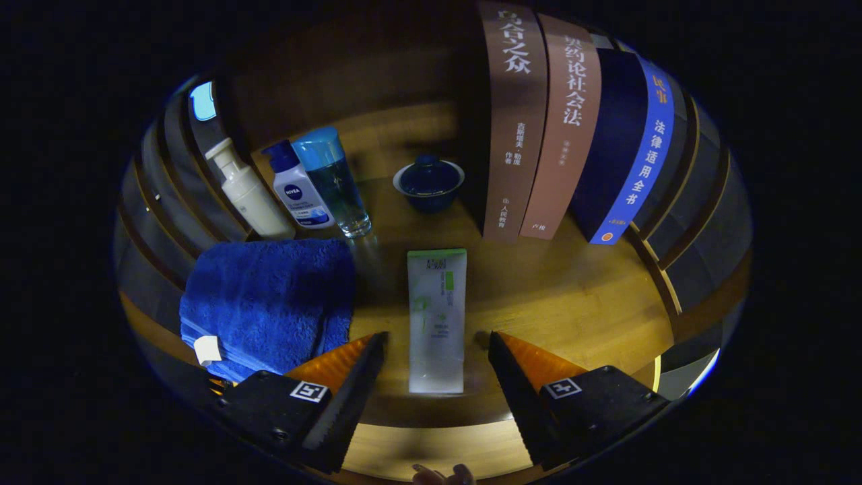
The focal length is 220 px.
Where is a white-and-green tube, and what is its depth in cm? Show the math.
Position in the image: (436, 316)
Opposite edges: (409, 321), (465, 321)
Size in pixels = 465 - 409 = 56 px
Physical size ≈ 4.4 cm
Depth = focal length · physical size / size in pixels = 220 · 4.4 / 56 = 17.3 cm
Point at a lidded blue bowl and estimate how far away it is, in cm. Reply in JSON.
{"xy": [428, 182], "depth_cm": 20.4}
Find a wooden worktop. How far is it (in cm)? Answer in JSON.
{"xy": [572, 296], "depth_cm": 16.5}
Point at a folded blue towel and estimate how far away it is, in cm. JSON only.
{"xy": [270, 296], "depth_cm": 12.3}
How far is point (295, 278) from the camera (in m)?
0.134
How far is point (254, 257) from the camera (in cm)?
14.4
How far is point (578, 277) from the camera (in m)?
0.176
